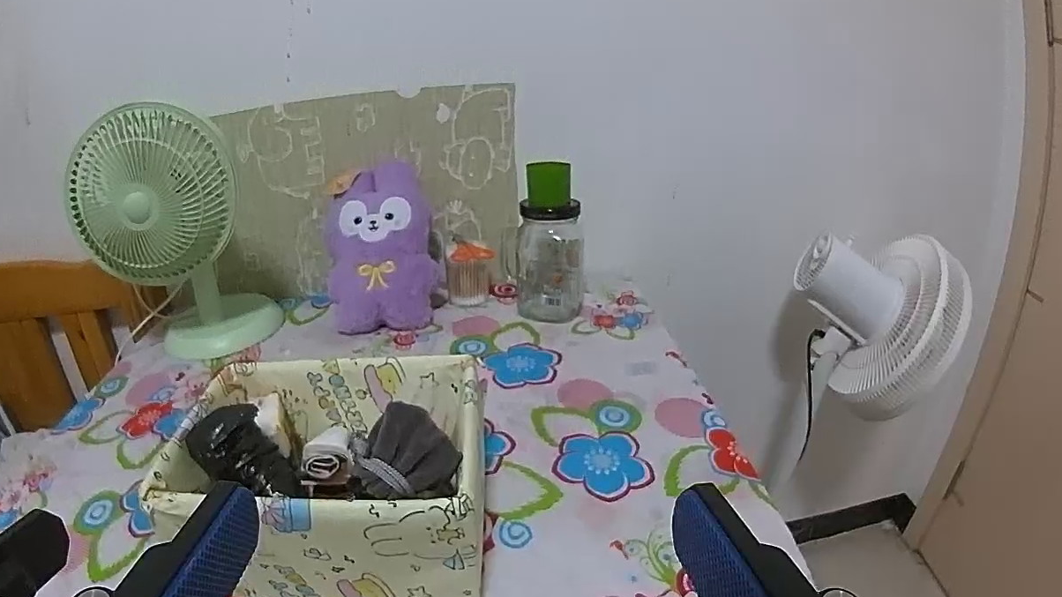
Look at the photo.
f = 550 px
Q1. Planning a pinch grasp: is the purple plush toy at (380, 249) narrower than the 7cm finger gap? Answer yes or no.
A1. no

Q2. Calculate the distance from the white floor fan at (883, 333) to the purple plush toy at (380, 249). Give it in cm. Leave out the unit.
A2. 69.1

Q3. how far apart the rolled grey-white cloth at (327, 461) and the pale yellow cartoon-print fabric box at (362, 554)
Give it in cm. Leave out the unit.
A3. 6.9

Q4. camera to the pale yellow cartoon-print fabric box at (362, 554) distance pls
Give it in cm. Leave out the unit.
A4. 27.3

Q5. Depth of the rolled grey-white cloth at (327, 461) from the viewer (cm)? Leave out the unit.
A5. 32.0

